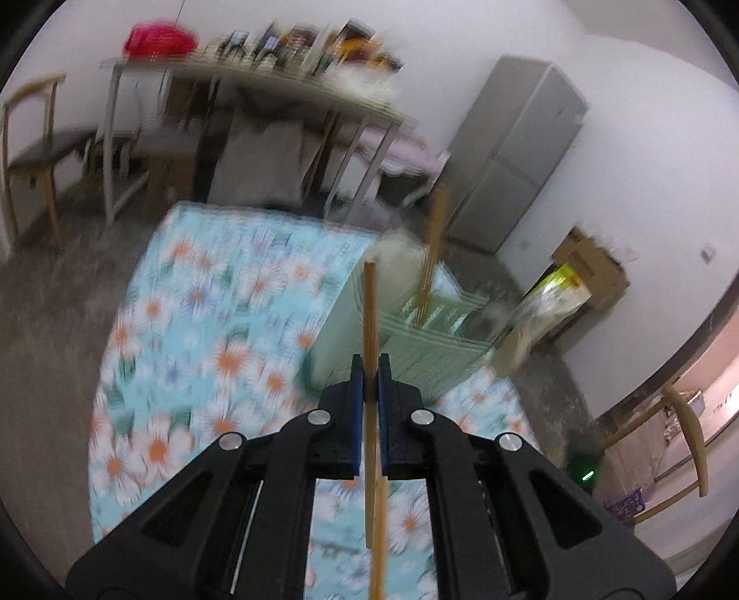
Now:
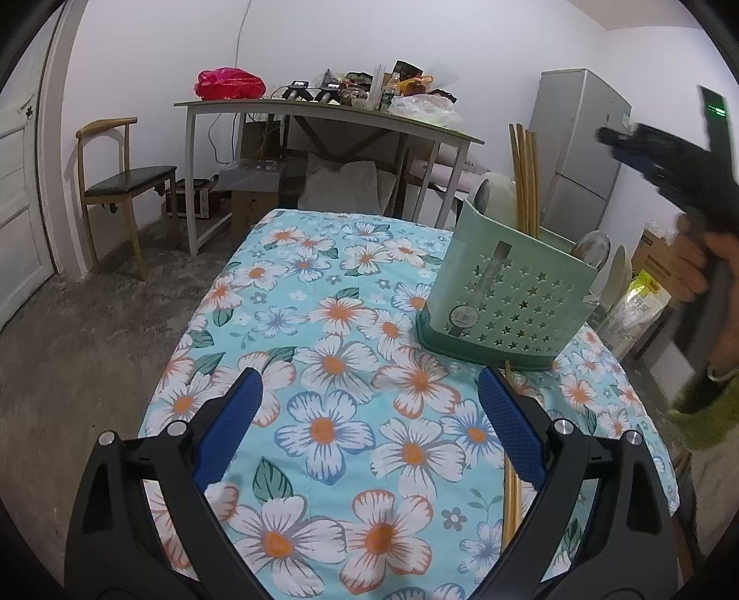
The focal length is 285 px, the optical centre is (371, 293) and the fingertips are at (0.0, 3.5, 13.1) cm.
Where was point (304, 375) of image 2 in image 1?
[201, 440]
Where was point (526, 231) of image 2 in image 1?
[417, 307]
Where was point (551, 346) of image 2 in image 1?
[439, 390]
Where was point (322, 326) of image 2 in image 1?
[213, 380]
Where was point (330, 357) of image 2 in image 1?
[221, 421]
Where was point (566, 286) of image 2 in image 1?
[452, 360]
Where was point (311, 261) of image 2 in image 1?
[205, 291]
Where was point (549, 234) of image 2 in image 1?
[442, 305]
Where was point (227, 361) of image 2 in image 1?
[138, 423]
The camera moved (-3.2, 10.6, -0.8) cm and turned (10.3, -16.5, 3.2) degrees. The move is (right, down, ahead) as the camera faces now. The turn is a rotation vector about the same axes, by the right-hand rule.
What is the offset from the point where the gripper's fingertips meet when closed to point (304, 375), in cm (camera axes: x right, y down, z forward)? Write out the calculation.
In image 1: (201, 440)
Lens distortion: too large to triangulate
Estimated depth ≈ 20.4 cm
Right of the camera ≈ -5.1 cm
Down from the camera ≈ 6.1 cm
Offset = (right, down, depth) − fingertips = (-5.1, 6.1, 20.4) − (0.0, 3.5, 13.1) = (-5.1, 2.6, 7.3) cm
If I closed now, would that point be between the fingertips? no
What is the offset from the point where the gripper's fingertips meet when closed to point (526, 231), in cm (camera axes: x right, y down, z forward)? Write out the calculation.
In image 1: (417, 307)
Lens distortion: significant, but it mostly cancels in the depth
Without the rotation = (417, 307) rotated by (-10.3, 16.5, -3.2) degrees = (513, 358)
Disparity in y = 358 − 231 = 127 px
Pixels from centre = 358 − 293 = 65 px
Depth = (focal length × move down − pixels from centre × move ahead) / disparity = (285 × 10.6 − 65 × (-0.8)) / 127 = (3021 − (-52)) / 127 = 3073 / 127 = 24.2 cm
Right of the camera ≈ 15.1 cm
Down from the camera ≈ -6.1 cm
Offset = (right, down, depth) − fingertips = (15.1, -6.1, 24.2) − (0.0, 3.5, 13.1) = (15.1, -9.6, 11.1) cm
If I closed now, would that point be between the fingertips? no
